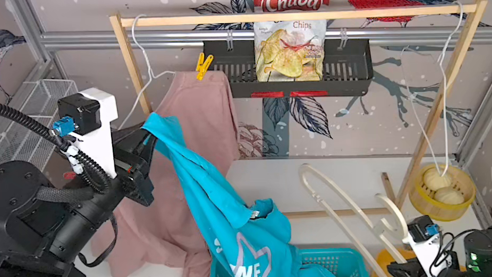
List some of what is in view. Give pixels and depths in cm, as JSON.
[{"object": "pink-grey t-shirt", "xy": [170, 235], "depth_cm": 91.1}, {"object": "teal t-shirt", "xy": [256, 251], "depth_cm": 69.8}, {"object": "yellow clothespin", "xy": [203, 64], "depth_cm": 78.2}, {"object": "white wire hanger", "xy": [405, 48], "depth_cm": 102.1}, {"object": "white hanger of pink shirt", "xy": [134, 19], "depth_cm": 61.0}, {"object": "wooden ring hanger", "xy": [391, 226], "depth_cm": 60.9}]
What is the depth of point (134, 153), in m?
0.450
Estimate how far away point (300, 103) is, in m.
1.153
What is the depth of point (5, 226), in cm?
32.0
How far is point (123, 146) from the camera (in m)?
0.441
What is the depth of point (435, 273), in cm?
57.6
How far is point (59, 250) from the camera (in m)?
0.398
